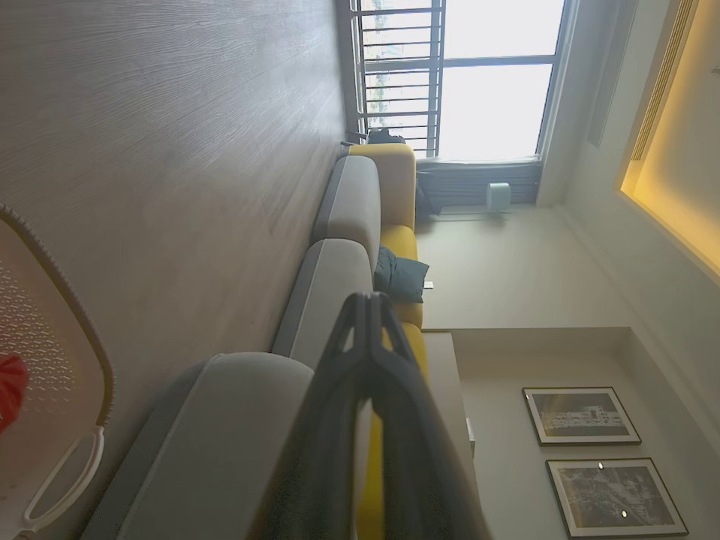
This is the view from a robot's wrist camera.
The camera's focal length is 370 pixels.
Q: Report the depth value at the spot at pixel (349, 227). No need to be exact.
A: Roughly 2.0 metres
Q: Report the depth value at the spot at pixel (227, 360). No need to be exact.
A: Roughly 0.8 metres
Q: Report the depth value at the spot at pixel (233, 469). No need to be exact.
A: Roughly 0.6 metres
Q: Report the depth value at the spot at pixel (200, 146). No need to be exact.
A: Roughly 0.9 metres
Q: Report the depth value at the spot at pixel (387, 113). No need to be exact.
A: Roughly 3.6 metres
